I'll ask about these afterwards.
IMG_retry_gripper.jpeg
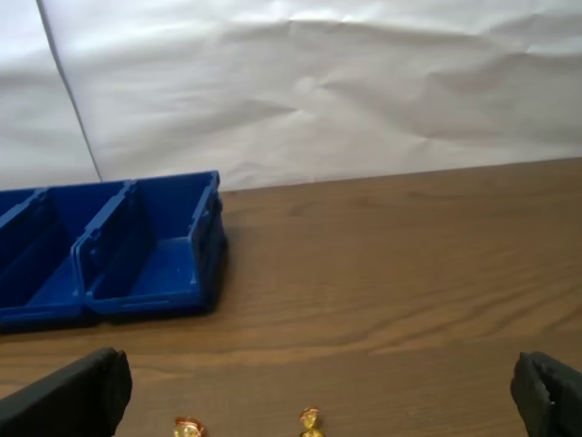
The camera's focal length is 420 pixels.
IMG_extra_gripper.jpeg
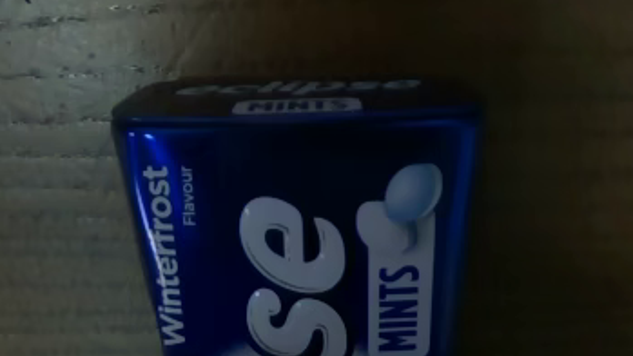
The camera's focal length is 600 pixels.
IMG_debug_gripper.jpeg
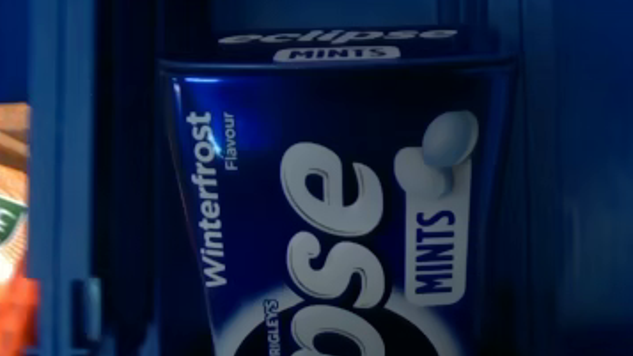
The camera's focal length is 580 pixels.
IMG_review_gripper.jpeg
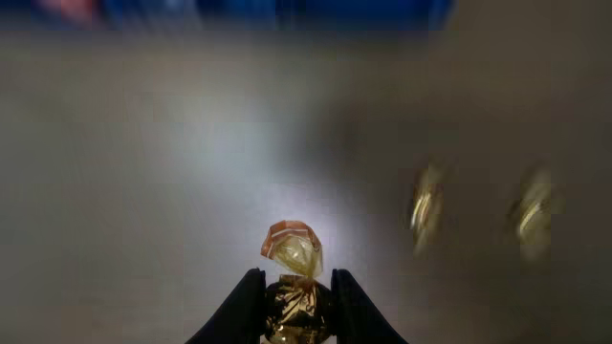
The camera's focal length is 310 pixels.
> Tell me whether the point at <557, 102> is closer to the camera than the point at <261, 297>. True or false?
false
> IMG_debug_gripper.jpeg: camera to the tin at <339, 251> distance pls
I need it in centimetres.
about 6.7 centimetres
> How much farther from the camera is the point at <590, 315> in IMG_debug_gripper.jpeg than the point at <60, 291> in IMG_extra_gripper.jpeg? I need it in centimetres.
9.9 centimetres
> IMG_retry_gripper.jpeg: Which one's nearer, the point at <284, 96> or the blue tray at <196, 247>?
the blue tray at <196, 247>
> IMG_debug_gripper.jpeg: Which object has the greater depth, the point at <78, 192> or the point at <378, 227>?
the point at <78, 192>
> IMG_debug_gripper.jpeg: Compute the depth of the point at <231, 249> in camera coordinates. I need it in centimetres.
about 6.8 centimetres
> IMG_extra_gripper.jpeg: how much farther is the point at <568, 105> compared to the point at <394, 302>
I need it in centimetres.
about 2.0 centimetres
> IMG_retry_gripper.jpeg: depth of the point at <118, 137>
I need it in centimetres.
about 58.4 centimetres
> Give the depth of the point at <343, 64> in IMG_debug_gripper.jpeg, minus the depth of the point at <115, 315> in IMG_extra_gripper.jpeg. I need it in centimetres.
-3.3 centimetres
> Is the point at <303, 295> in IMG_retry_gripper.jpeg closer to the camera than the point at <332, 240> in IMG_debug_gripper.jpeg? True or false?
false
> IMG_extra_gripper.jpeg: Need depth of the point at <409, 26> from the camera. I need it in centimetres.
about 8.1 centimetres
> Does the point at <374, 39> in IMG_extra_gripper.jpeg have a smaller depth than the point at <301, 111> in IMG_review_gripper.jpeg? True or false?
true
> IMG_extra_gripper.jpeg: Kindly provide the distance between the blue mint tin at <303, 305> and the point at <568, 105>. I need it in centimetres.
about 4.9 centimetres
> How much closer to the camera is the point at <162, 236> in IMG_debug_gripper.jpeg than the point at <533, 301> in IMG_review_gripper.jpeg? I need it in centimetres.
7.3 centimetres
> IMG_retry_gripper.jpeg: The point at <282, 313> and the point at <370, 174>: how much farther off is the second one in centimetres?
about 24.0 centimetres
